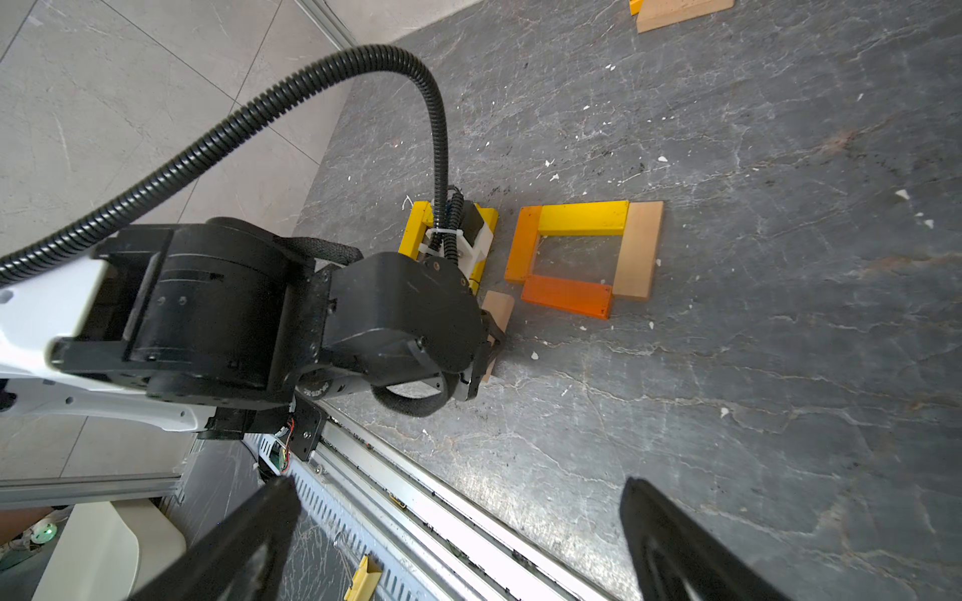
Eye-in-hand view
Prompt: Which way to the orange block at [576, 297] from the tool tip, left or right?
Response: right

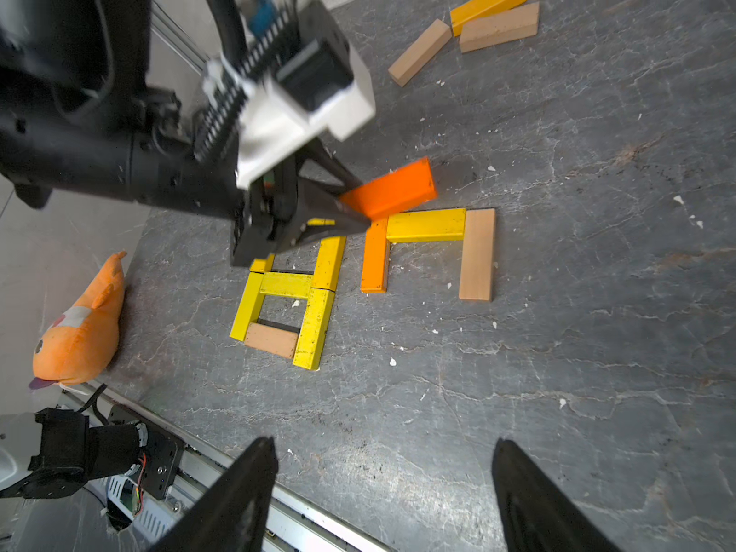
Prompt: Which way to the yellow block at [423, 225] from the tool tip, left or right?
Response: right

